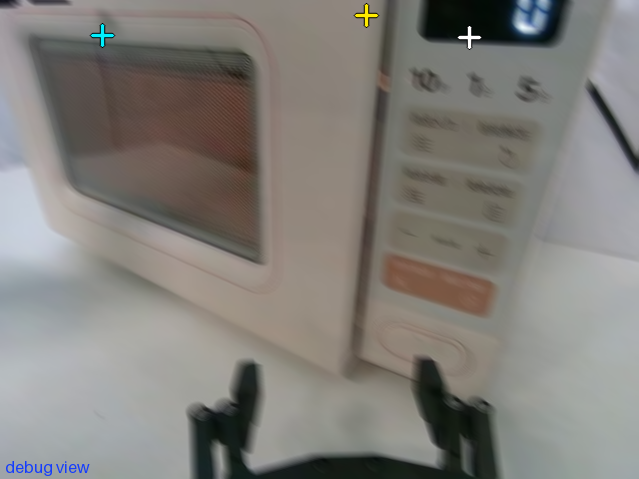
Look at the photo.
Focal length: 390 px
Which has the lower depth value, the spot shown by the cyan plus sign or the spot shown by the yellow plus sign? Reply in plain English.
Closer: the spot shown by the yellow plus sign
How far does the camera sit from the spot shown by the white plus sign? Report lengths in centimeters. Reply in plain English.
Its depth is about 16.1 cm.
